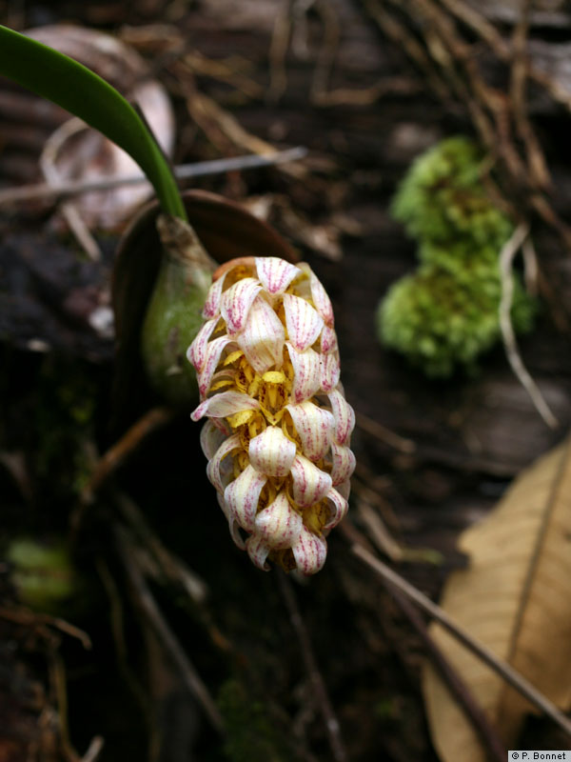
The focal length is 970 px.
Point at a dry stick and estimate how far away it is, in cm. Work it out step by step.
Location: (165, 630)
Edge pixels: (115, 529), (220, 731)
Size in pixels = √((220 − 115)² + (731 − 529)²) = 228 px
True size ≈ 3.7 cm
Distance = focal length × true size / size in pixels = 970 × 3.7 / 228 = 15.7 cm
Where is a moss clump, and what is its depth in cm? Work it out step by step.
Location: (449, 265)
Edge pixels: (445, 375), (453, 139)
Size in pixels = √((453 − 445)² + (375 − 139)²) = 236 px
True size ≈ 4.4 cm
Distance = focal length × true size / size in pixels = 970 × 4.4 / 236 = 18.1 cm
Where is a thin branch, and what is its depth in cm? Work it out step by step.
Location: (508, 326)
Edge pixels: (504, 244), (550, 427)
Size in pixels = √((550 − 504)² + (427 − 244)²) = 189 px
True size ≈ 3.3 cm
Distance = focal length × true size / size in pixels = 970 × 3.3 / 189 = 16.9 cm
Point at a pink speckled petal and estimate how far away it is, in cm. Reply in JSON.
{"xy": [263, 337], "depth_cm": 12.1}
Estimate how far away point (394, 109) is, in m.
0.197
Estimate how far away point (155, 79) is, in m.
0.202
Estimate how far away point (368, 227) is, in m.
0.195
